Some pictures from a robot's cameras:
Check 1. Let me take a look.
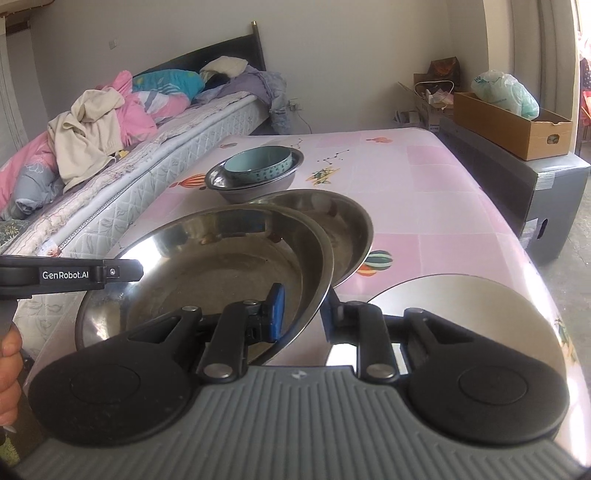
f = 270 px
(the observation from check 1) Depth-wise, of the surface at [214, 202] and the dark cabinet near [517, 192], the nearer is the surface at [214, 202].
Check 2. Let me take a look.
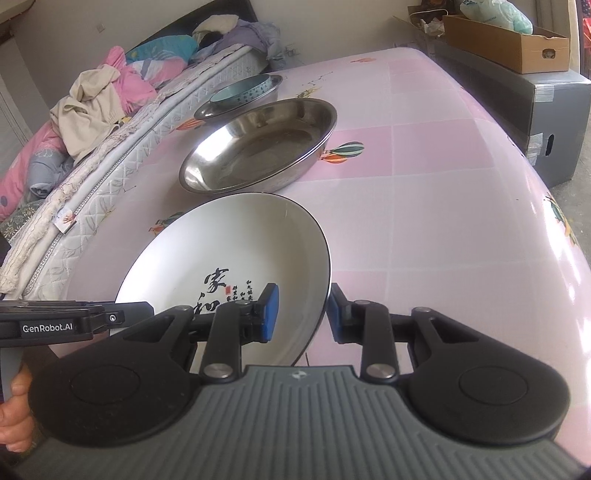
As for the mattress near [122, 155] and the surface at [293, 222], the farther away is the mattress near [122, 155].
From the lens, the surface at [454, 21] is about 629 mm away.
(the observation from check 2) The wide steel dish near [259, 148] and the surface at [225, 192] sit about 133 mm from each other.
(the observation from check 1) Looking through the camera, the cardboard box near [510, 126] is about 593 mm away.
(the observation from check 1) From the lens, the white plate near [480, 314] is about 185 mm away.
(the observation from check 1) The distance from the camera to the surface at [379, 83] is 1698 mm.
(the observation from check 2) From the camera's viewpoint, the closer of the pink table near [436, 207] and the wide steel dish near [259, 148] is the pink table.
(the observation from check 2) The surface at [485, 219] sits 178 mm from the camera.
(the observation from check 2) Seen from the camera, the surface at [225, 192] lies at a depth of 248 mm.
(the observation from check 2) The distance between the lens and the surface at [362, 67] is 503 mm.
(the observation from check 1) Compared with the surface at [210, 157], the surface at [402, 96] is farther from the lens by 1036 mm.
